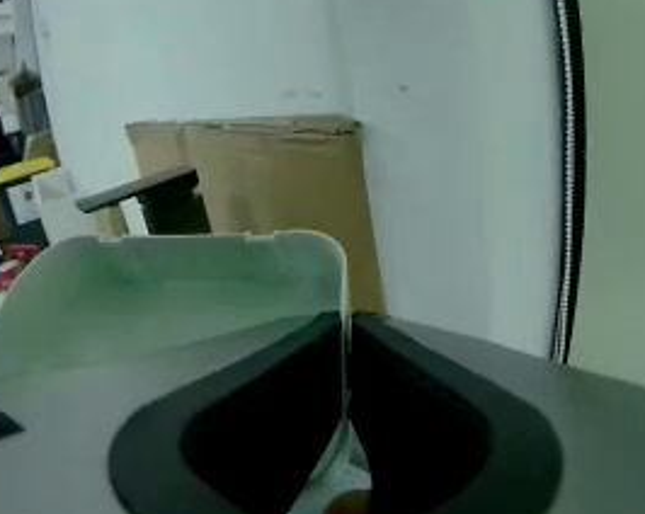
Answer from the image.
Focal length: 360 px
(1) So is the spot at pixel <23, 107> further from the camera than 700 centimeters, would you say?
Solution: no
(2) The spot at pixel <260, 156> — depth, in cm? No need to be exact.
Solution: around 33 centimeters
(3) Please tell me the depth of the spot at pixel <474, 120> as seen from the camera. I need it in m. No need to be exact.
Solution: around 0.18 meters
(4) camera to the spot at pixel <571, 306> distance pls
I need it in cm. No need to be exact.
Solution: around 41 centimeters
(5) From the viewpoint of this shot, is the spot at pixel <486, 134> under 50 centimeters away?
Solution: yes
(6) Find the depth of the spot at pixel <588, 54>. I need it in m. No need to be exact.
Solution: around 0.26 meters
